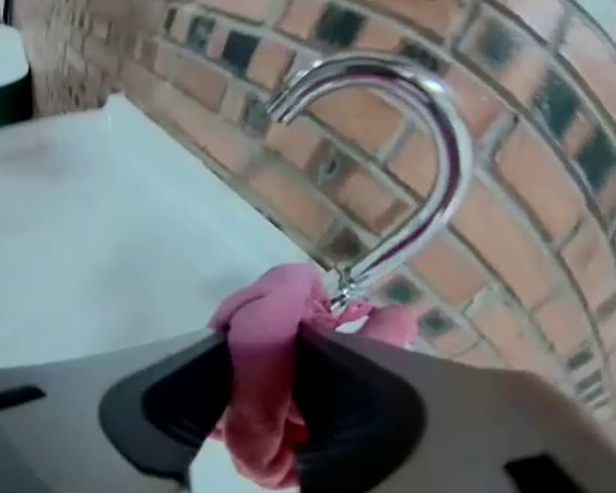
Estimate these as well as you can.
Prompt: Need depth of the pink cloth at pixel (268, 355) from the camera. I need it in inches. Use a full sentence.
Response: Measured from the camera, the pink cloth at pixel (268, 355) is 3.8 inches away.

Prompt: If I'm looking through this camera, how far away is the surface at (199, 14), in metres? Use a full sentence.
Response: The camera sees the surface at (199, 14) at a depth of 0.175 metres.

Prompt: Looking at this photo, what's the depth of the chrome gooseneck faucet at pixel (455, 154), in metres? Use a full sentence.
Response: In camera coordinates, the chrome gooseneck faucet at pixel (455, 154) has a depth of 0.117 metres.

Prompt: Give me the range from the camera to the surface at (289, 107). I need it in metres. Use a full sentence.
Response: From the viewpoint of this photo, the surface at (289, 107) is 0.128 metres away.

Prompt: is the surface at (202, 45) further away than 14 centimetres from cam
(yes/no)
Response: yes

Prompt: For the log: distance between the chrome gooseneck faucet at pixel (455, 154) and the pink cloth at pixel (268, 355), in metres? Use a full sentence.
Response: A straight line from the chrome gooseneck faucet at pixel (455, 154) to the pink cloth at pixel (268, 355) would be 0.144 metres long.

